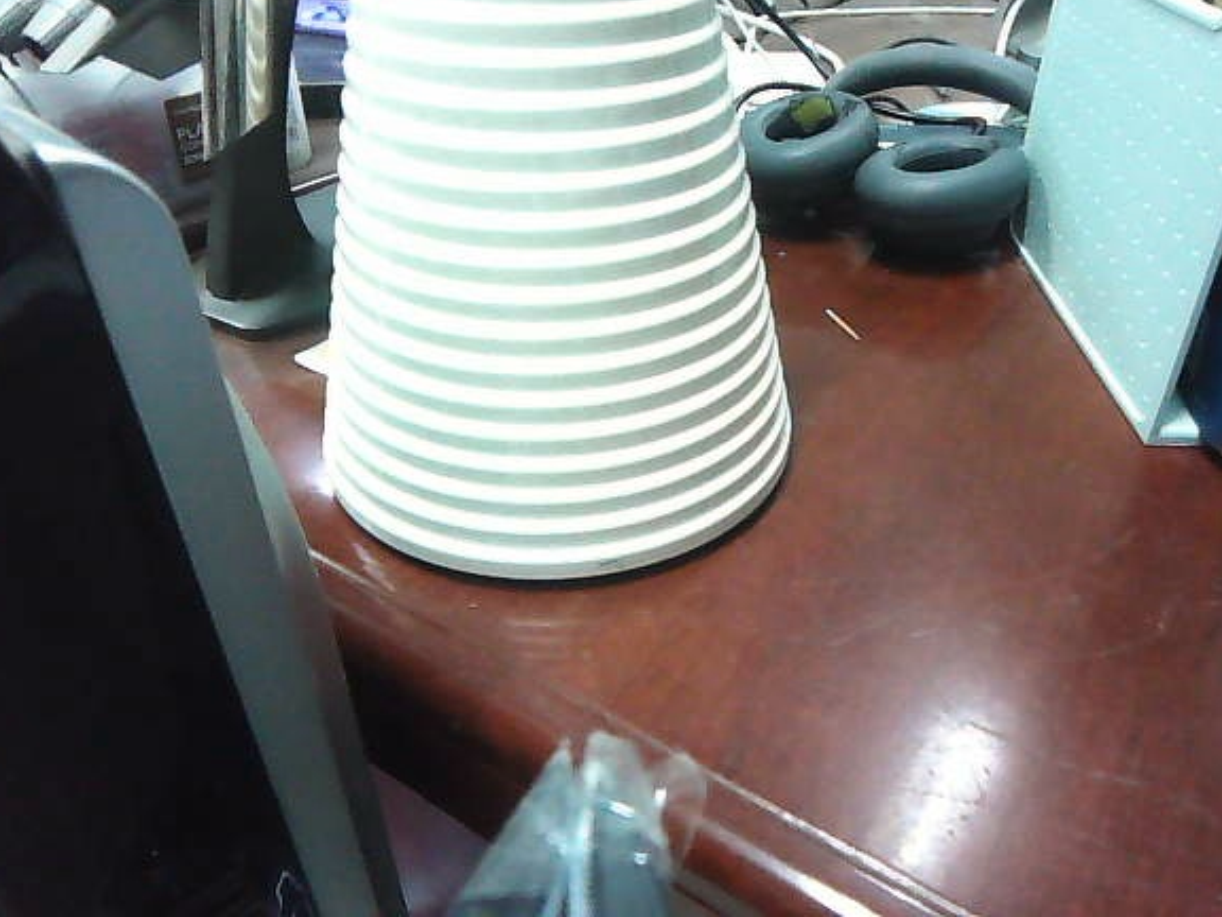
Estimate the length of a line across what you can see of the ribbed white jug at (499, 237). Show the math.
Physical size ~ 12.6 cm
Edge pixels: (338, 237), (756, 237)
Size in the image = 756 - 338 = 418 px
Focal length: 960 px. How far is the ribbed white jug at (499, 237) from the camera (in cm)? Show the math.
Distance from the camera = focal length * physical size / size in the image = 960 * 12.6 / 418 = 28.9 cm
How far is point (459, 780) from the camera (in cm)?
26.7
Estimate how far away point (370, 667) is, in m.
0.278
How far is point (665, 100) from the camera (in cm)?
26.1
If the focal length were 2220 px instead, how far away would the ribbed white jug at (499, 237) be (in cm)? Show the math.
Distance from the camera = focal length * physical size / size in the image = 2220 * 12.6 / 418 = 66.9 cm
